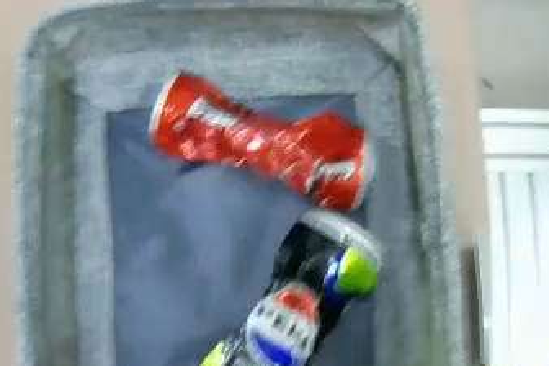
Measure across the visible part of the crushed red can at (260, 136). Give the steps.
Actual span: about 12.8 cm
Endpoints: (155, 101), (371, 173)
Apparent span = sqrt((371 - 155)^2 + (173 - 101)^2) = 228 px
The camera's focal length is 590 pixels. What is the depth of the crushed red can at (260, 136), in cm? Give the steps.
Depth = focal length * actual span / apparent span = 590 * 12.8 / 228 = 33.1 cm
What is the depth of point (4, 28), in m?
0.41
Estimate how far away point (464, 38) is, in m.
0.36
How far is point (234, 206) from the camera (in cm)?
36.7
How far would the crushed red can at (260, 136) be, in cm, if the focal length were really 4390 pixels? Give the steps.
Depth = focal length * actual span / apparent span = 4390 * 12.8 / 228 = 246.5 cm
